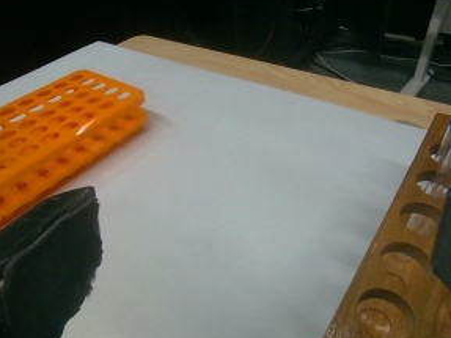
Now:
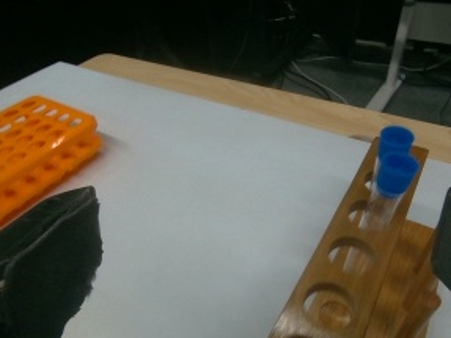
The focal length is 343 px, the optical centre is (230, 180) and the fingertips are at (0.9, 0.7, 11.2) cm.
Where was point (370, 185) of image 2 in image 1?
[438, 157]
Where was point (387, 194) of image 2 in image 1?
out of view
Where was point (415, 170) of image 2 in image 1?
out of view
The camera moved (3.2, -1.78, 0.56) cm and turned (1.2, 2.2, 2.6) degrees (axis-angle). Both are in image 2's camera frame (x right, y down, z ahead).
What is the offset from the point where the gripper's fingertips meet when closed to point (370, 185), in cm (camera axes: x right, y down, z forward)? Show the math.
Match in image 1: (438, 157)
Lens distortion: small
Without the rotation = (438, 157) rotated by (-1.2, -2.2, -2.6) degrees = (419, 156)
Shift in x = 419 - 370 = 49 px
Pixels from centre = 419 - 230 = 189 px
Depth = (focal length * move right - pixels from centre * move ahead) / shift = (343 * 3.2 - 189 * 0.56) / 49 = (1097.6 - 105.84) / 49 = 991.76 / 49 = 20.2 cm
Right of the camera = (x - centre x) * depth / focal length = (370 - 230) * 20.2 / 343 = 8.2 cm
Down from the camera = (y - centre y) * depth / focal length = (185 - 180) * 20.2 / 343 = 0.3 cm
From the fingertips = (right, down, depth) - fingertips = (8.2, 0.3, 20.2) - (0.9, 0.7, 11.2) = (7.3, -0.4, 9.0) cm
Would closing now pinch that exact spot? no
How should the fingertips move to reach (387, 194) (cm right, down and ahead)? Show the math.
Match in image 1: out of view, so can't triangulate
Estimated depth: about 16.6 cm
Right of the camera = (x - centre x) * depth / focal length = (387 - 230) * 16.6 / 343 = 7.6 cm
Down from the camera = (y - centre y) * depth / focal length = (194 - 180) * 16.6 / 343 = 0.7 cm
From the fingertips = (right, down, depth) - fingertips = (7.6, 0.7, 16.6) - (0.9, 0.7, 11.2) = (6.7, 0.0, 5.4) cm
Would closing now pinch that exact spot? no
